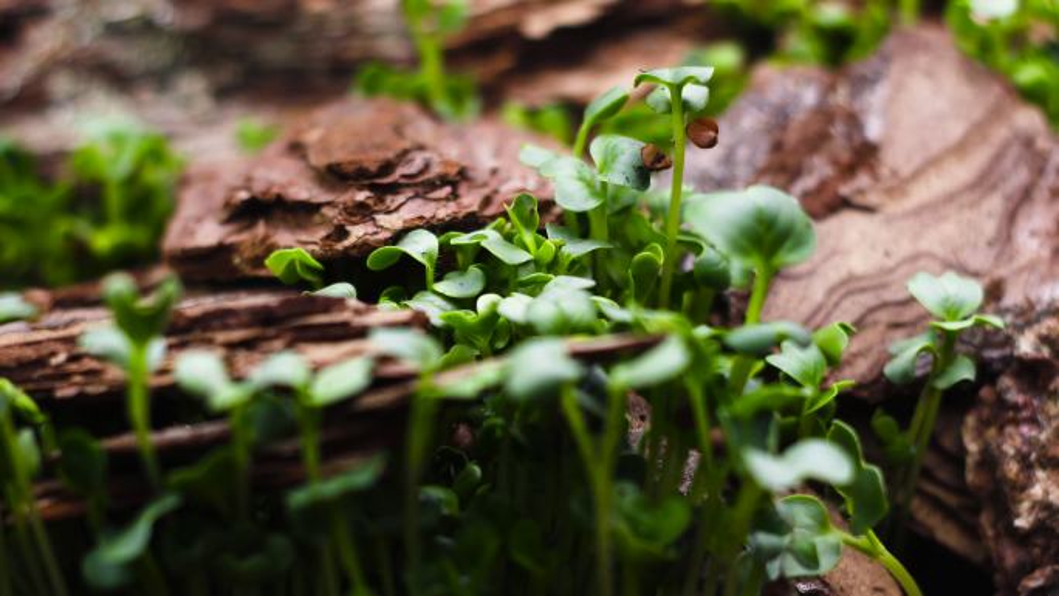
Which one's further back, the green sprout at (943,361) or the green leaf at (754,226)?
The green sprout.
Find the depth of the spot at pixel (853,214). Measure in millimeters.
About 249 mm.
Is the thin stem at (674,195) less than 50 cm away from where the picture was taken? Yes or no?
Yes.
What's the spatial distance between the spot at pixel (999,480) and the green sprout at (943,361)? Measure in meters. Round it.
About 0.02 m.
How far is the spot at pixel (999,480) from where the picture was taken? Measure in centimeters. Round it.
About 21 cm.
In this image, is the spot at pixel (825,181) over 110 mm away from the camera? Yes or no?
Yes.
